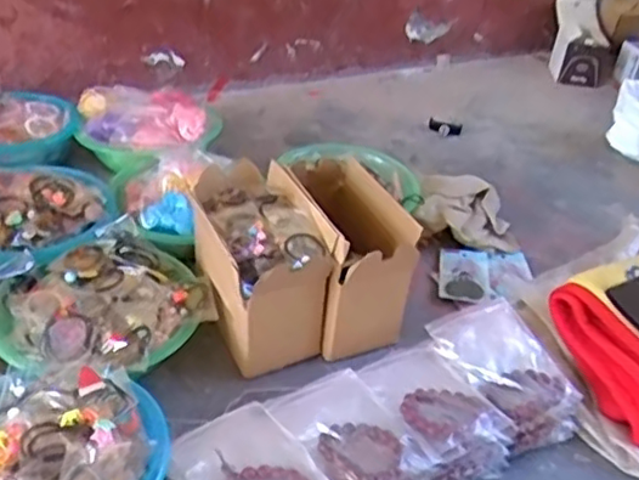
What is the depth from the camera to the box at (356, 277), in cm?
94.9
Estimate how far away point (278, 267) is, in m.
0.844
